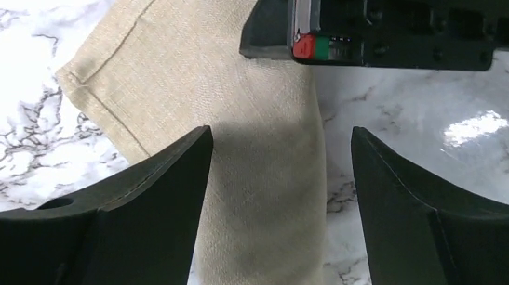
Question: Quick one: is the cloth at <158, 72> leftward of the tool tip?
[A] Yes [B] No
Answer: [A]

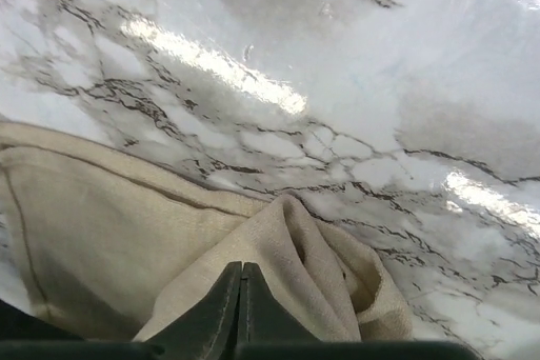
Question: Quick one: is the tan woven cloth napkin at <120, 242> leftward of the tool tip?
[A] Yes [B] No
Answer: [A]

